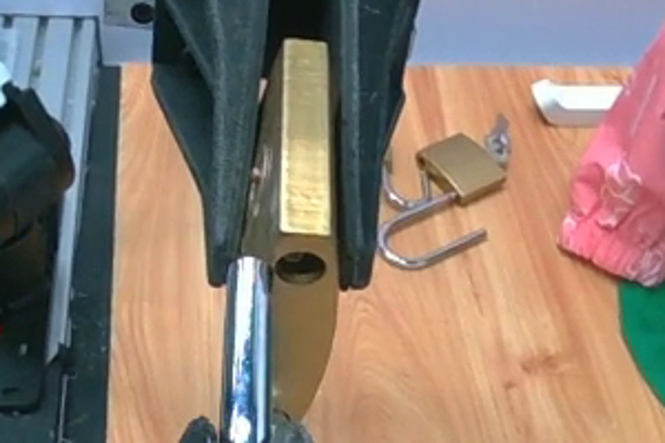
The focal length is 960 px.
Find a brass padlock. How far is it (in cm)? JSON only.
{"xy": [457, 162], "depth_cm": 73.3}
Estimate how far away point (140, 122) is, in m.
0.754
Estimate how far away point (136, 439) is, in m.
0.573
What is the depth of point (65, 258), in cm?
65.9
